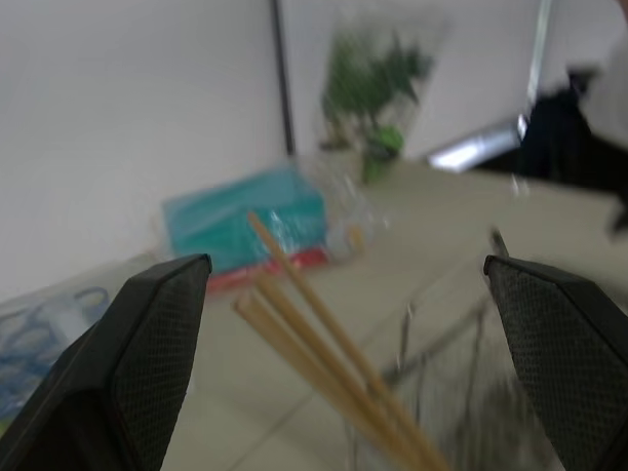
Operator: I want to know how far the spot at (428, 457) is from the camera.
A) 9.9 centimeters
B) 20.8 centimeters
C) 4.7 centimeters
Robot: B)
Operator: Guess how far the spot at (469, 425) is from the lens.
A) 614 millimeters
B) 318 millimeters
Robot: B)
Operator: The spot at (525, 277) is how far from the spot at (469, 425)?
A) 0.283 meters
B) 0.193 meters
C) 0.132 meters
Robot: A)
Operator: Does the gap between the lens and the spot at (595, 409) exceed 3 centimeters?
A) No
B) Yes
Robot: B)
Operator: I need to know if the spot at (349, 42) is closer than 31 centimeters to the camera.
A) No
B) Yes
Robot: A)
